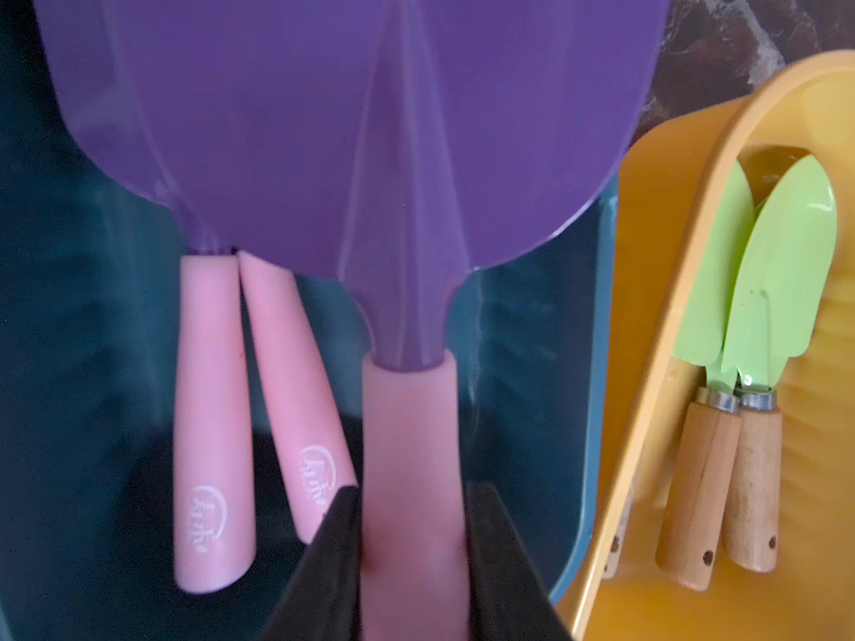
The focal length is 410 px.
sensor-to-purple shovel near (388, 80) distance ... 0.06 m.
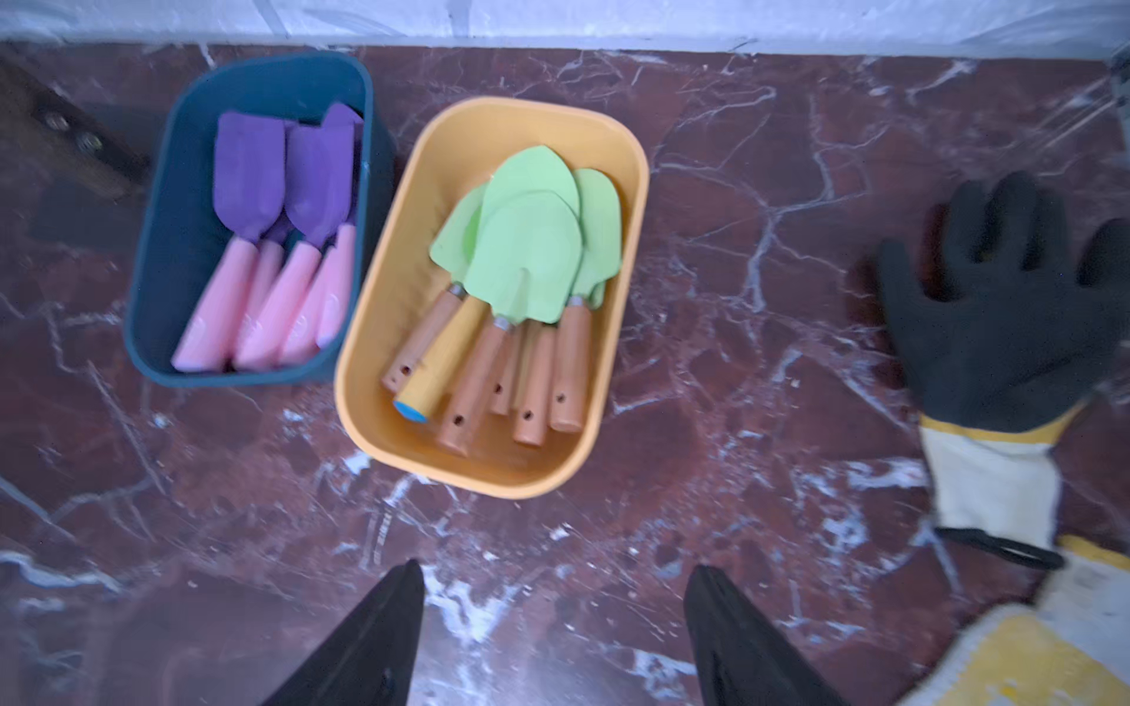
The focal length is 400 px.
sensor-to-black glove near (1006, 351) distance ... 0.26 m.
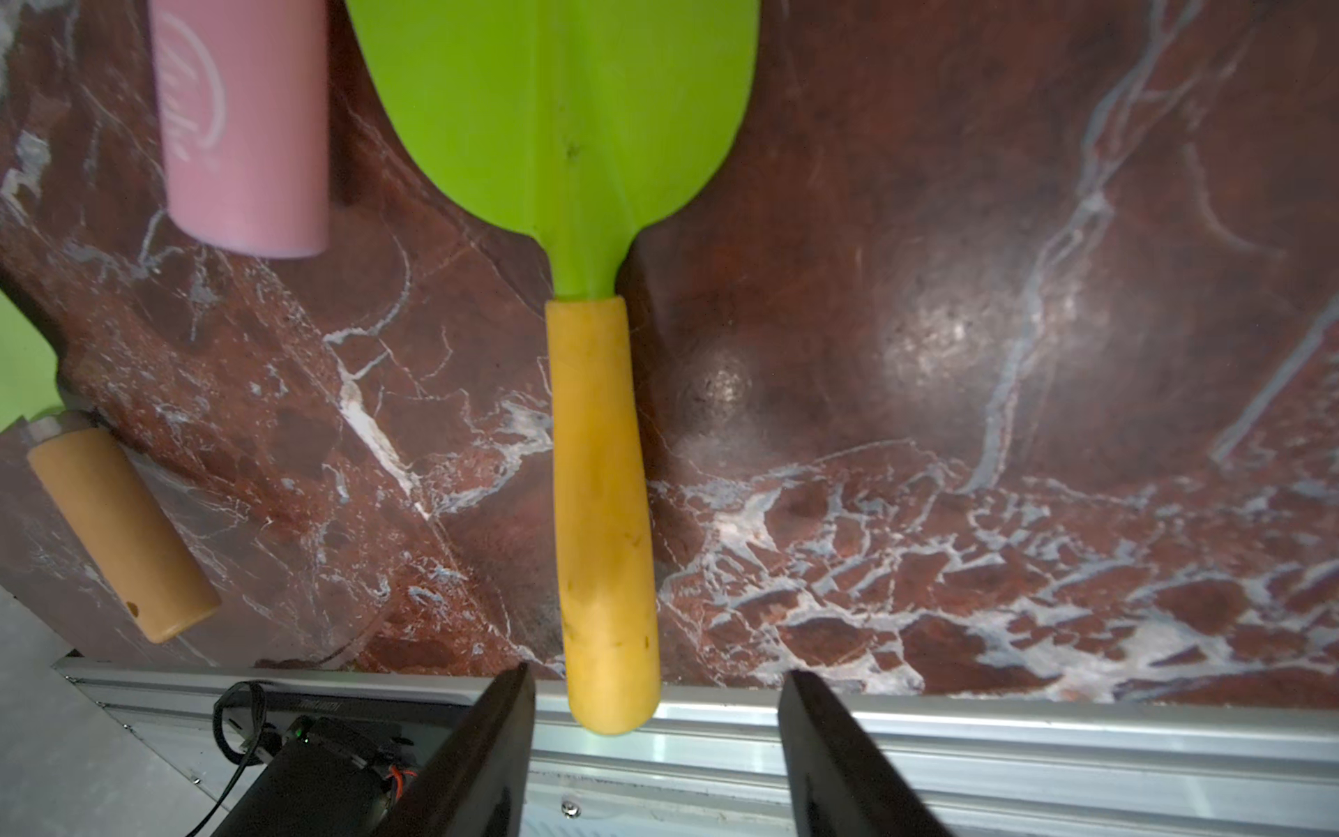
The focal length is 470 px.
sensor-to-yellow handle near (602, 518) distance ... 0.11 m.
